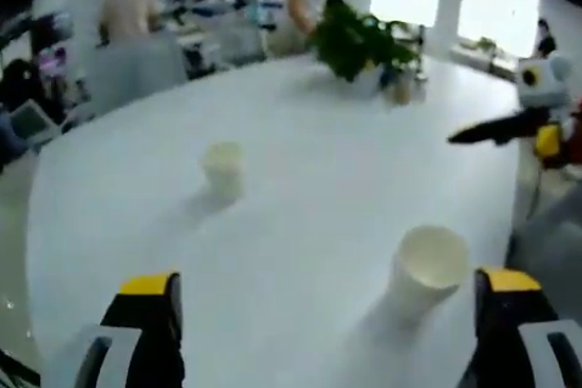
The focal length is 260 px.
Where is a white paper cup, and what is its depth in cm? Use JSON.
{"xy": [223, 168], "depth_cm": 36.7}
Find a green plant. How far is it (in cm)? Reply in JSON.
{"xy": [350, 40], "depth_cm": 71.6}
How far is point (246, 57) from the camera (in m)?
2.47
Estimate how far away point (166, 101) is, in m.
0.81
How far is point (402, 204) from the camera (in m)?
0.42
